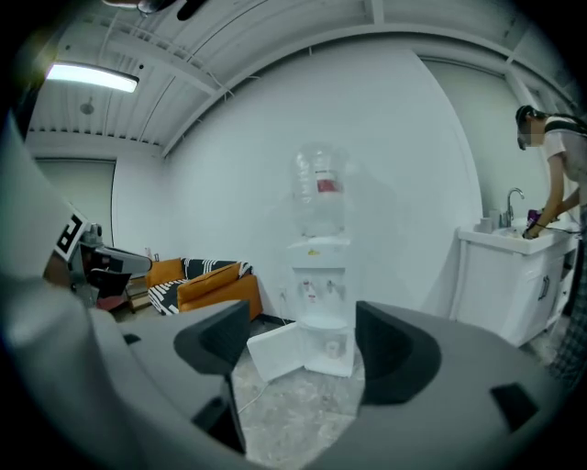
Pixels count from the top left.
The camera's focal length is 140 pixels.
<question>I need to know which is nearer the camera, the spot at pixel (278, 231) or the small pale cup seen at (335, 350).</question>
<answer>the small pale cup seen at (335, 350)</answer>
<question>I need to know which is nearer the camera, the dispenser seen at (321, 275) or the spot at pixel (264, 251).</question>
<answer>the dispenser seen at (321, 275)</answer>
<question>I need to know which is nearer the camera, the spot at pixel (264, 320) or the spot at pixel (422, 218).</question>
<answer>the spot at pixel (422, 218)</answer>
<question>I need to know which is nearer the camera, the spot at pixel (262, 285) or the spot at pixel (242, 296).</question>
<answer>the spot at pixel (242, 296)</answer>
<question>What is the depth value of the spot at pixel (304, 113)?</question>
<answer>~92.2 centimetres</answer>
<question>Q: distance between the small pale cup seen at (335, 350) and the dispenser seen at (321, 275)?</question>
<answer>~53.4 centimetres</answer>
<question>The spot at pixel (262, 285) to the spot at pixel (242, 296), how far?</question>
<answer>~22.4 centimetres</answer>
